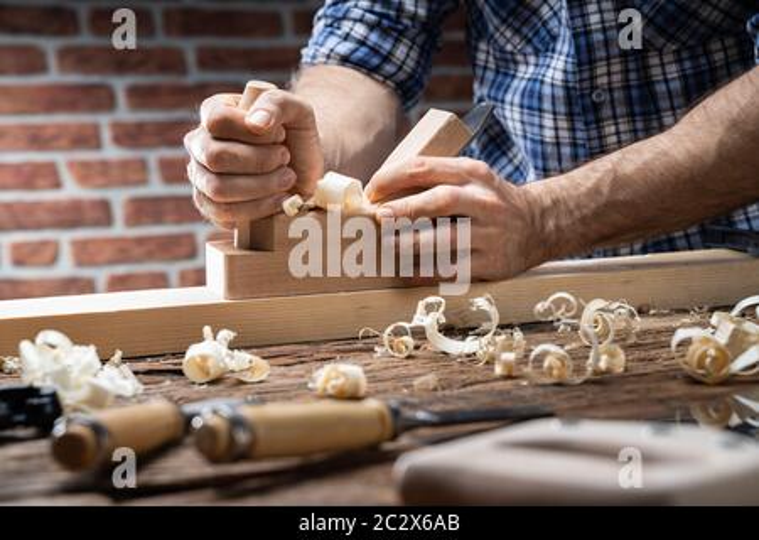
> The red brick @ 120,61: how long? Tell me briefly.
It comes to about 19.4 cm.
> Hey, how wide's the hand tool @ 324,426? Tell me briefly.
About 3.0 cm across.
> Tell me how long the wood shaving @ 75,372 is, end to end. Tell me briefly.
I'd put the wood shaving @ 75,372 at 9.5 cm.
> Do you think the red brick @ 120,61 or the hand tool @ 324,426 is closer to the camera? Tell me briefly.
The hand tool, by the look of it.
> Can you measure the red brick @ 120,61 to the wood shaving @ 75,372? Tell me briefly.
It's about 133.6 cm.
> So how far away from us is the wood shaving @ 75,372 in this picture? Tell me briefly.
It's roughly 116.7 cm from the lens.
